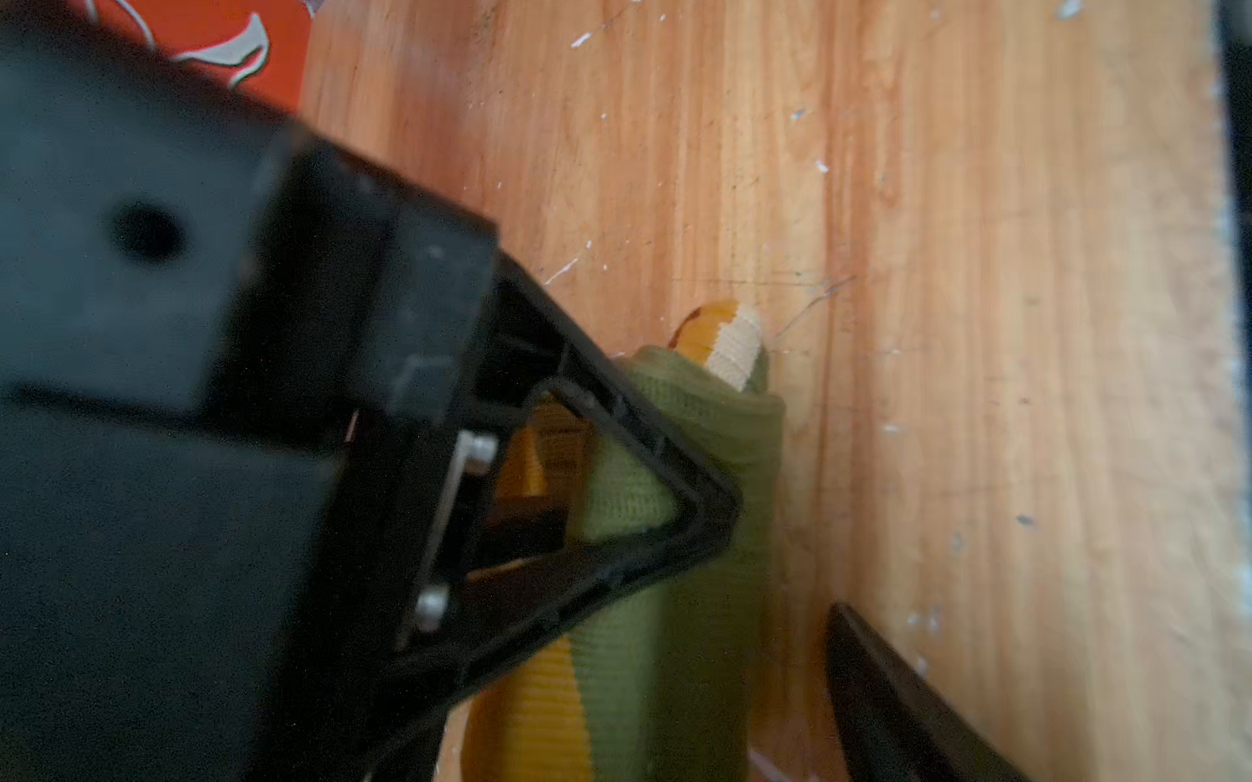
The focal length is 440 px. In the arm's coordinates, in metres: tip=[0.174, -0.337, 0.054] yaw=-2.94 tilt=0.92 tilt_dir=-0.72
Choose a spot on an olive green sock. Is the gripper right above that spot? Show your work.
Olive green sock: at (683, 610)
Spot straight below the gripper: (631, 631)
Gap right in the image ~ 0.006 m
Gap up in the image ~ 0.003 m
Image right, in the arm's axes = (cos(yaw), sin(yaw)) = (cos(-2.94), sin(-2.94)) = (-0.980, -0.200)
Image up, in the arm's axes = (-sin(yaw), cos(yaw)) = (0.200, -0.980)
Move = gap right * image right + gap up * image up = 0.006 * (-0.980, -0.200) + 0.003 * (0.200, -0.980) = (-0.005, -0.004) m
New position = tip + move = (0.174, -0.337) + (-0.005, -0.004) = (0.169, -0.341) m
Distance to move = sqrt((-0.005)**2 + (-0.004)**2) = 0.006 m
Lined up (within 0.02 m)? 0.006 < 0.02, so yes
